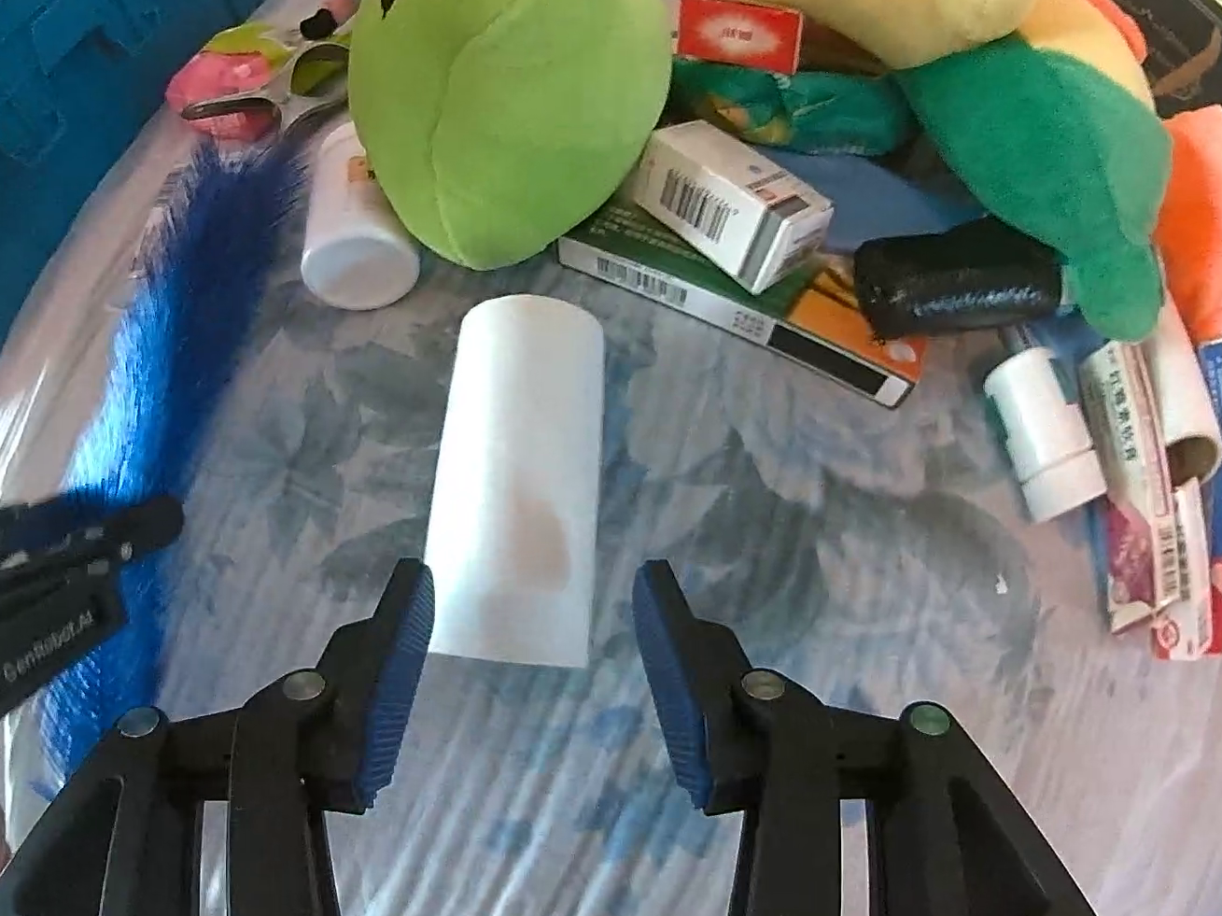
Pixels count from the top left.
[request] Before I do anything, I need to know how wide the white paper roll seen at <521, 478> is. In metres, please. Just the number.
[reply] 0.042
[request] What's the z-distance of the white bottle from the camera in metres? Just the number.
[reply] 0.173
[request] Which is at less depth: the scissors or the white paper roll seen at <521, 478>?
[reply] white paper roll
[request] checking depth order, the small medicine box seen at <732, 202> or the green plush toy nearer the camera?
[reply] green plush toy
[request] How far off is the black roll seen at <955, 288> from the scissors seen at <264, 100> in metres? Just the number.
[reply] 0.325
